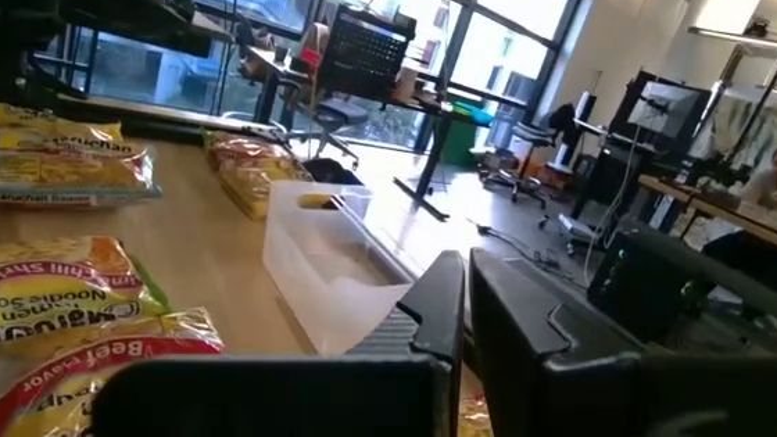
Distance, please: fingertips to the yellow Maruchan packet located at <40, 373>.
A) 16.5 cm
B) 24.2 cm
C) 35.4 cm
B
